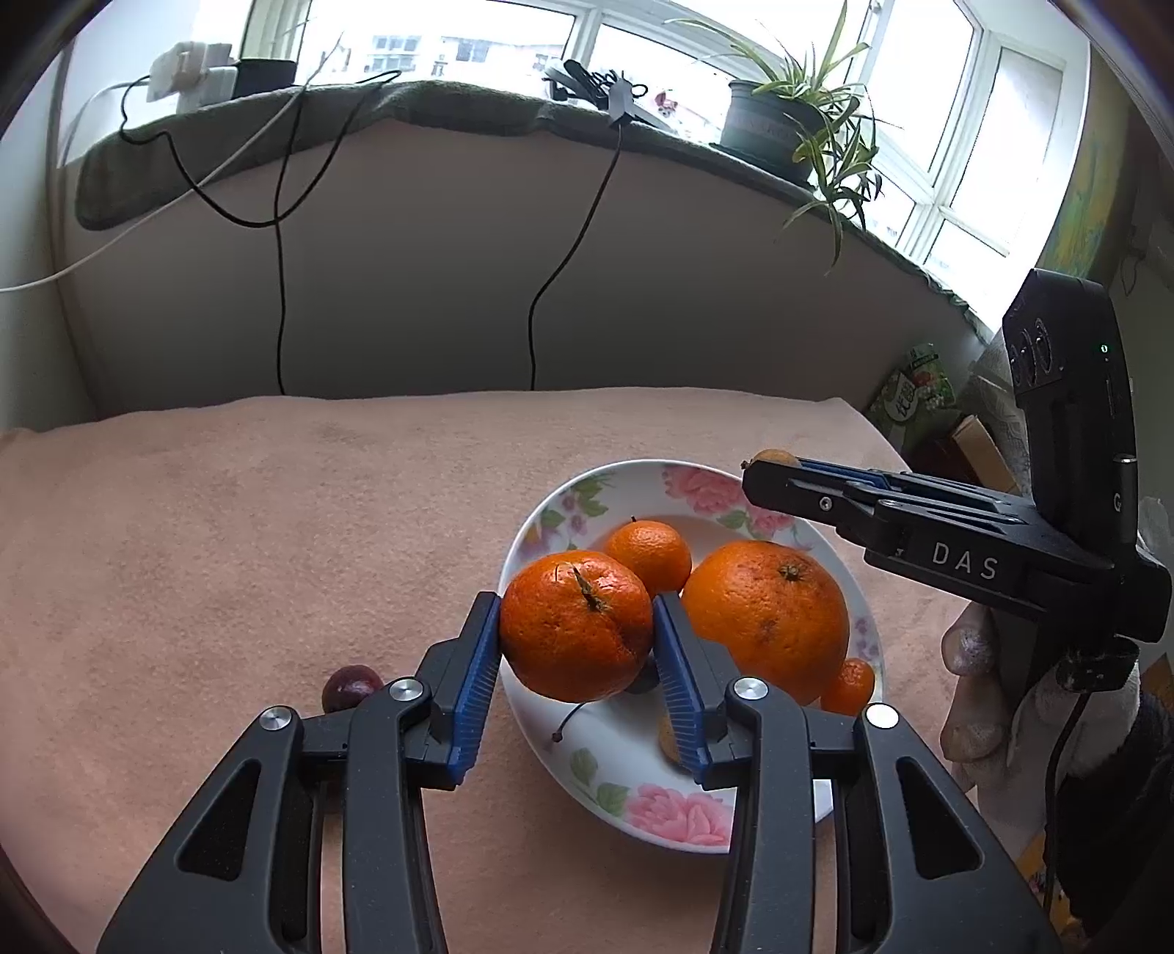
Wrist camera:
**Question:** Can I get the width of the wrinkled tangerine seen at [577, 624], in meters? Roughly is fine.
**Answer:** 0.04m

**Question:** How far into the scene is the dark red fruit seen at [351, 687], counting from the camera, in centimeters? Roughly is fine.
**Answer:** 13cm

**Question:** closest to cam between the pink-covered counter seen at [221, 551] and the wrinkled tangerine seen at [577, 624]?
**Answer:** The wrinkled tangerine

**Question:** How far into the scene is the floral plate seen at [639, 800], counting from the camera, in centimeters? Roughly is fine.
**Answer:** 12cm

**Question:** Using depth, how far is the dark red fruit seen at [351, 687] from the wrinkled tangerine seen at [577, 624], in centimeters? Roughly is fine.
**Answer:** 9cm

